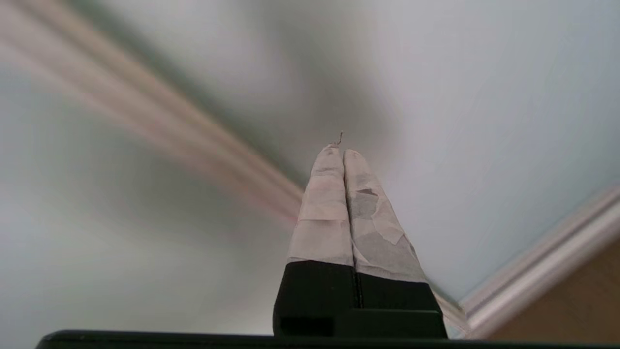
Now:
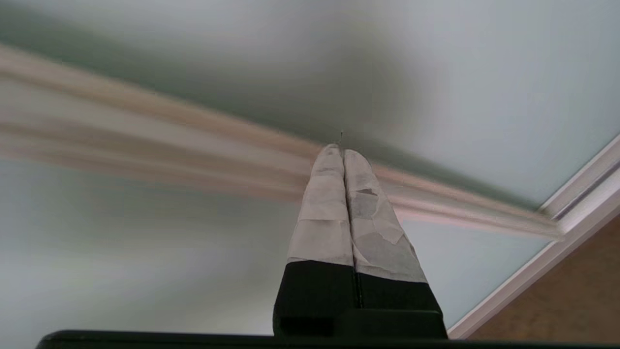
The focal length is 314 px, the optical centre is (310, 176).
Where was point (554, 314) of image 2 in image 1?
out of view
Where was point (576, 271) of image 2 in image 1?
out of view
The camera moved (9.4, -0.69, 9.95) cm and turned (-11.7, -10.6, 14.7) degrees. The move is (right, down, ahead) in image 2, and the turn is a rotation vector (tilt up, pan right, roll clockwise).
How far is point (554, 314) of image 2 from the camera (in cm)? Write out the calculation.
Match in image 1: out of view, so can't triangulate
Estimated depth ~ 49.0 cm
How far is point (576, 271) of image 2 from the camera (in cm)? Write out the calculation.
Match in image 1: out of view, so can't triangulate
Estimated depth ~ 47.9 cm
